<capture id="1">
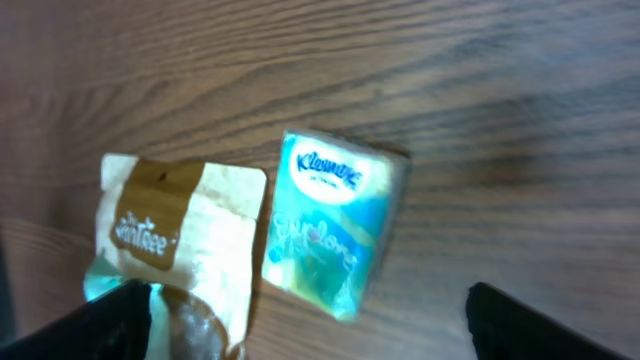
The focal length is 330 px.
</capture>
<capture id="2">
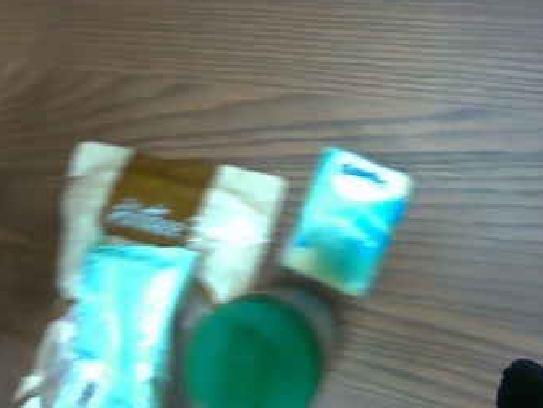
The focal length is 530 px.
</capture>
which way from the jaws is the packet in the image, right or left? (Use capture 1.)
left
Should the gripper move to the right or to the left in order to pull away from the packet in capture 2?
right
